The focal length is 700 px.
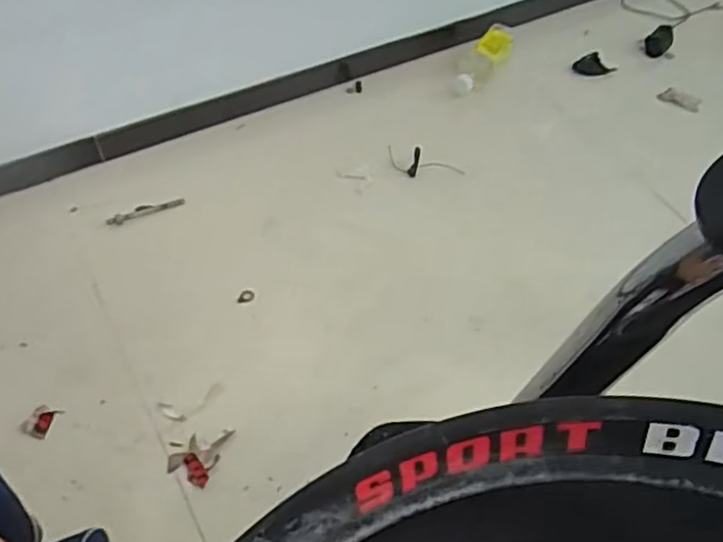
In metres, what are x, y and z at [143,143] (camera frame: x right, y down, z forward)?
(-0.336, -0.197, 1.075)

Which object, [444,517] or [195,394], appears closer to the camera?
[444,517]

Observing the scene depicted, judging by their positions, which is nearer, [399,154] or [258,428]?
[258,428]

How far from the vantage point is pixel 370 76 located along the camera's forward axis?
47.58 inches

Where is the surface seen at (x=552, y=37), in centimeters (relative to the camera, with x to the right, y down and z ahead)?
(33.9, -41.5, 123.9)

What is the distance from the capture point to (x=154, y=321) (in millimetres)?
902

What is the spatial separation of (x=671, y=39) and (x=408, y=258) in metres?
0.68

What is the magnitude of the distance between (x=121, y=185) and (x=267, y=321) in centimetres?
33.2

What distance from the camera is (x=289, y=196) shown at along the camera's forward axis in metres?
1.03

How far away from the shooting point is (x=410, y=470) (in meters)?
0.30

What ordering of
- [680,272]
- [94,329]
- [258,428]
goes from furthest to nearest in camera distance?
[94,329] → [258,428] → [680,272]

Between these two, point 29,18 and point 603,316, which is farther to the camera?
point 29,18

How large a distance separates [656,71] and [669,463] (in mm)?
1166

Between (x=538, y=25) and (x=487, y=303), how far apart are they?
1.984 ft

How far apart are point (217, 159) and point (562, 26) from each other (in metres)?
0.67

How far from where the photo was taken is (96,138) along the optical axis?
102.9 centimetres

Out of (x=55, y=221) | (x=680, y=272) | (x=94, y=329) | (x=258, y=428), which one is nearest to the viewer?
(x=680, y=272)

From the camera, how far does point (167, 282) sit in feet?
3.09

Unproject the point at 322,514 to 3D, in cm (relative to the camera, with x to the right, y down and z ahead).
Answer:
(-1.7, 10.7, 30.5)

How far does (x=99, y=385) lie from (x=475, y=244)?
0.56m

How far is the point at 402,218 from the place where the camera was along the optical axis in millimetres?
1052

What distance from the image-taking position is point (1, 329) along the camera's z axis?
90.0 centimetres

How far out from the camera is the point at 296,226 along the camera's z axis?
1.00 meters
